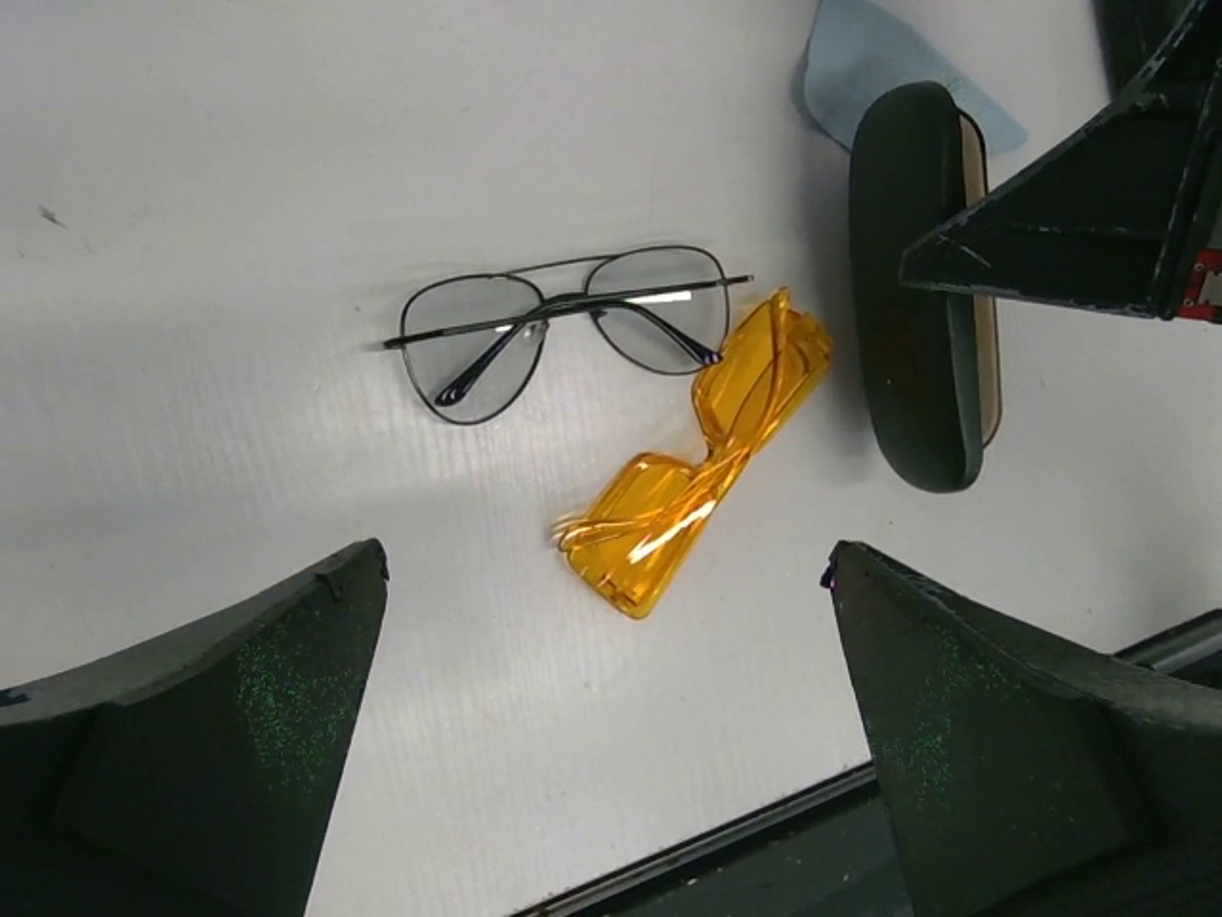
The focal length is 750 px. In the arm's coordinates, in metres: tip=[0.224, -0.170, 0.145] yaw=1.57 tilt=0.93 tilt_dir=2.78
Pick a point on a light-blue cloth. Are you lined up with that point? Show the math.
Light-blue cloth: pixel (867, 52)
Spot straight below the gripper: (452, 502)
Offset right in the picture ≈ 0.189 m
Offset up in the picture ≈ 0.199 m
Picture right, in the arm's axes = (cos(yaw), sin(yaw)) = (cos(1.57), sin(1.57)) = (0.001, 1.000)
Picture up, in the arm's axes = (-sin(yaw), cos(yaw)) = (-1.000, 0.001)
Move = offset right × picture right + offset up × picture up = 0.189 × (0.001, 1.000) + 0.199 × (-1.000, 0.001) = (-0.199, 0.189) m
New position = tip + move = (0.224, -0.170) + (-0.199, 0.189) = (0.025, 0.019) m
Length of the move = √((-0.199)² + 0.189²) = 0.274 m
Lined up (within 0.02 m)? 0.274 ≥ 0.02, so no
